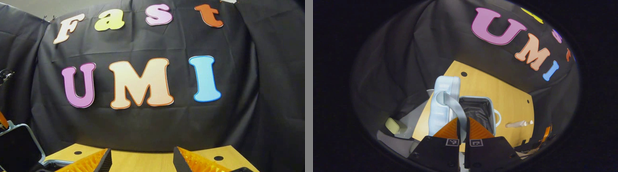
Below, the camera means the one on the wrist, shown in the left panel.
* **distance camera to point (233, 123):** 731 mm
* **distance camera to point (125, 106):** 776 mm
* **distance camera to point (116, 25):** 992 mm
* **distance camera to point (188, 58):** 845 mm
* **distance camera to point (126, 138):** 773 mm
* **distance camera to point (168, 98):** 761 mm
